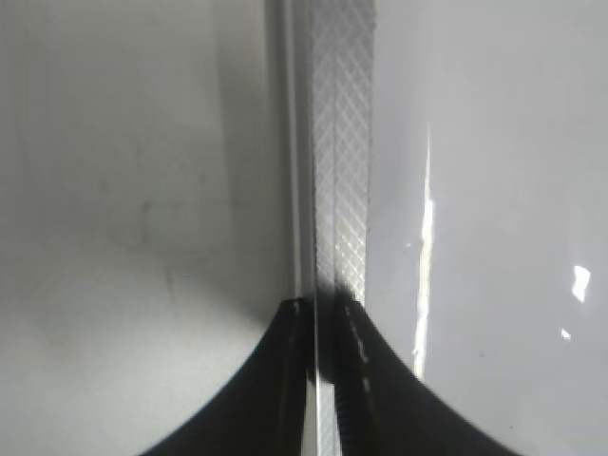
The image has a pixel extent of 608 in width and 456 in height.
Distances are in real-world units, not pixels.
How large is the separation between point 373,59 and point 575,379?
0.14 metres

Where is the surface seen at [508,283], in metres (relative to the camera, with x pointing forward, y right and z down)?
(0.141, 0.061, 0.021)

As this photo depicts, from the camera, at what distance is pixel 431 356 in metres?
0.14

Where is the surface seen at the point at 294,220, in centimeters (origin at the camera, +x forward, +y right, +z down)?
(11.3, -0.2, 0.2)

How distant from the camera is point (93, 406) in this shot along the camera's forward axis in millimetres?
114

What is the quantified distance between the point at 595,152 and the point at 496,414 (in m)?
0.09

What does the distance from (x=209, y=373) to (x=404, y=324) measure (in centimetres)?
5.6

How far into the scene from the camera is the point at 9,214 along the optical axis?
93mm

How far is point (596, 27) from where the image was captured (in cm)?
12.2

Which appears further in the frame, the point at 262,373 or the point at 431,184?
the point at 431,184

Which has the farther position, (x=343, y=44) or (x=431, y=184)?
(x=431, y=184)

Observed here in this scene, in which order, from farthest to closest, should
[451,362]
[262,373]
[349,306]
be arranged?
[451,362], [349,306], [262,373]

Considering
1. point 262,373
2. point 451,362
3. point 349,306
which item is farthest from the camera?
point 451,362

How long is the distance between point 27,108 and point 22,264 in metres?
0.03

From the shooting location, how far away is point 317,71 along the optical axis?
99 millimetres

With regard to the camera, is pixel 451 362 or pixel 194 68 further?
pixel 451 362

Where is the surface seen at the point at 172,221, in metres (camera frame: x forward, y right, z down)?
(0.104, -0.029, 0.002)

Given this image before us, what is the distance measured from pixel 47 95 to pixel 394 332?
10.4 cm

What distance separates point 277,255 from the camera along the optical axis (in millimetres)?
115

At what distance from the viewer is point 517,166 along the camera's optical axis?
128 mm

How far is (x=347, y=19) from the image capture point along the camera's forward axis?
9.7cm

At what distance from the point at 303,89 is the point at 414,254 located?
0.178 feet

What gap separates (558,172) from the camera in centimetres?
13.3
